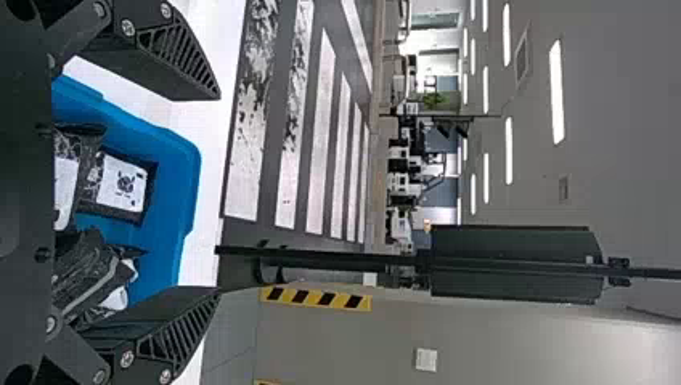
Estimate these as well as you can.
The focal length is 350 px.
As far as I can tell, the white label at [124, 177] is 41.1 centimeters from the camera.
The physical width of the white label at [124, 177] comes out to 5.6 centimeters.
